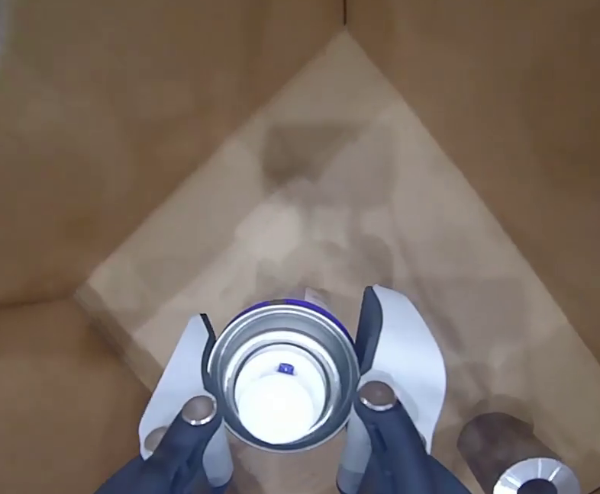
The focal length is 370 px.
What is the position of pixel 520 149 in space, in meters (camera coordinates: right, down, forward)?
(0.083, -0.036, 0.141)

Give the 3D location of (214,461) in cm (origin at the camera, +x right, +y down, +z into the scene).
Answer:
(-2.0, 5.1, 8.1)

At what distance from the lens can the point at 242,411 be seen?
8.7cm

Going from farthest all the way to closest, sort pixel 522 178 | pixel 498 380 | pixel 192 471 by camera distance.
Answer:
pixel 498 380 → pixel 522 178 → pixel 192 471

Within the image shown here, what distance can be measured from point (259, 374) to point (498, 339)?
0.532 ft

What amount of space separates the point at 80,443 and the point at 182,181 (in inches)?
5.76

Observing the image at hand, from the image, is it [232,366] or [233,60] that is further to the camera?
[233,60]

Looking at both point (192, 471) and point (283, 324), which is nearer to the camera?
point (192, 471)

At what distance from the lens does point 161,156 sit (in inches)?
7.37

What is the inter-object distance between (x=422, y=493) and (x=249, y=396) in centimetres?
4.4

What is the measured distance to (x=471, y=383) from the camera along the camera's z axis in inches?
7.84

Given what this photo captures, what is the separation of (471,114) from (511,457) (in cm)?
15.5

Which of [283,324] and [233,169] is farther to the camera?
[233,169]

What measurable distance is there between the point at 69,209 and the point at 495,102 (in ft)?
0.592

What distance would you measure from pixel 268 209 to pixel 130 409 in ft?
0.452

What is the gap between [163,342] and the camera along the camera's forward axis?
22.6 cm

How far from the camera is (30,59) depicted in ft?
0.344

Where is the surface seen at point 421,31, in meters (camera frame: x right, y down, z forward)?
(0.046, -0.082, 0.149)

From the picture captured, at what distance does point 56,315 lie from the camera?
20.4 cm

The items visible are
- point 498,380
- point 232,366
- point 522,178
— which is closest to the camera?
point 232,366

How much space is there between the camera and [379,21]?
173 millimetres

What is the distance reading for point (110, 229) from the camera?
20.5cm

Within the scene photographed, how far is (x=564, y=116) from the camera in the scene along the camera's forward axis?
0.111 meters
